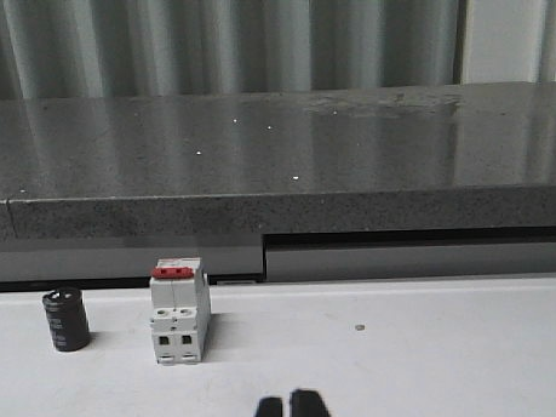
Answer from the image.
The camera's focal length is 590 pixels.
Tell me how far into the scene the small black cylinder sits, measured from the camera. Use centimeters. No need to be exact. Answer in JSON.
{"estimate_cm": 48}
Determine the length of the small black cylinder. Use centimeters. No need to be exact. Answer in JSON.
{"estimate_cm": 5}
Depth to the white boxy breaker, please. Use centimeters. No need to be exact. Answer in JSON.
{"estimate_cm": 46}
